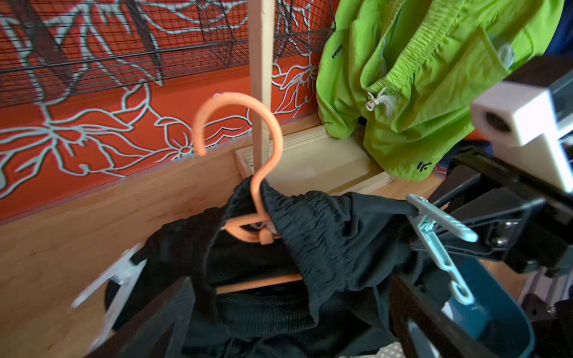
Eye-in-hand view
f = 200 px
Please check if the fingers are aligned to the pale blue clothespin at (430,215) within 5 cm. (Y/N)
N
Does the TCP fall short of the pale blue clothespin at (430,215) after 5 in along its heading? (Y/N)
N
